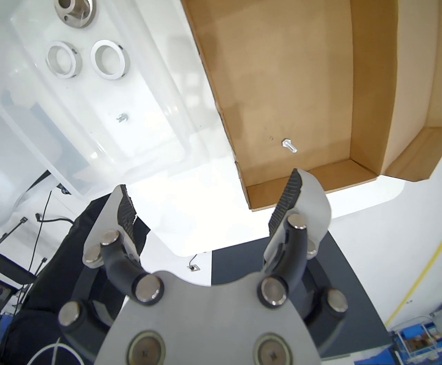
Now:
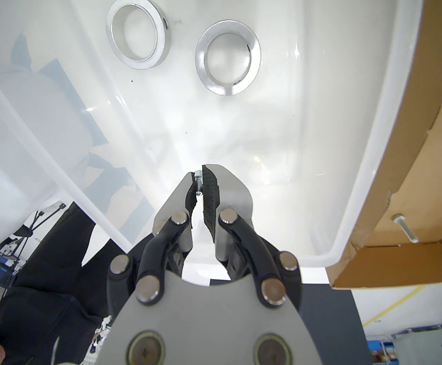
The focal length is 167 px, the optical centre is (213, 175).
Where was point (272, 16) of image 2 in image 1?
[126, 31]
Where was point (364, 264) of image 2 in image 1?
[279, 190]
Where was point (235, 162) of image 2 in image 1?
[148, 128]
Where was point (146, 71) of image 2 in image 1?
[73, 80]
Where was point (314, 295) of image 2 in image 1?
hidden
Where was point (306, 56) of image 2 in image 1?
[154, 46]
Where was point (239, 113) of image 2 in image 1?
[134, 92]
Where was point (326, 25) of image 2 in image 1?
[156, 26]
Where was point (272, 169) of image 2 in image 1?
[175, 127]
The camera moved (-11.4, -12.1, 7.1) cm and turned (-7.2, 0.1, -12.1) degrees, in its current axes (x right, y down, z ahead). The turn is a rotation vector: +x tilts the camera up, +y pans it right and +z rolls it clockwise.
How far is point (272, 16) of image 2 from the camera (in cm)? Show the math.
Same point in image 1: (126, 31)
Lens distortion: too large to triangulate
Depth: about 11.4 cm
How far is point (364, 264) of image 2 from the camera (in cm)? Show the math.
Same point in image 1: (279, 190)
Lens distortion: too large to triangulate
Depth: about 23.1 cm
